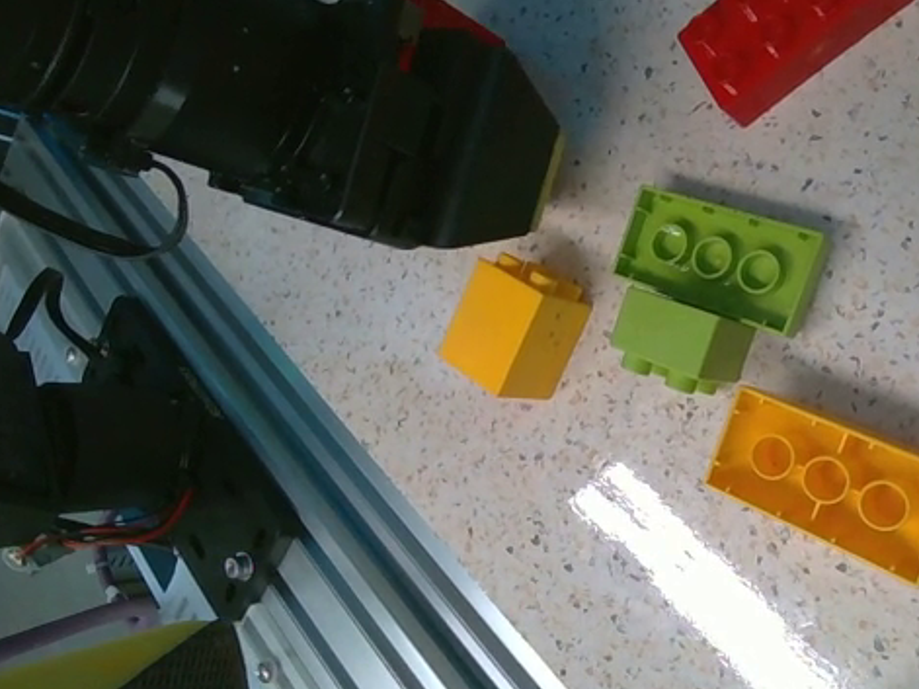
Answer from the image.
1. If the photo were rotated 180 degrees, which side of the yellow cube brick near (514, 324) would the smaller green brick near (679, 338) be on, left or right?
left
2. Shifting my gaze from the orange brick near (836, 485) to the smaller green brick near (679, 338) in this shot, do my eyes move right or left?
left
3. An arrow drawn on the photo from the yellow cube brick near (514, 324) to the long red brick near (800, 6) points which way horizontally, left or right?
right
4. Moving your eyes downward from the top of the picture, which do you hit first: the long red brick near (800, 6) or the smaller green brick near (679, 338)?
the long red brick
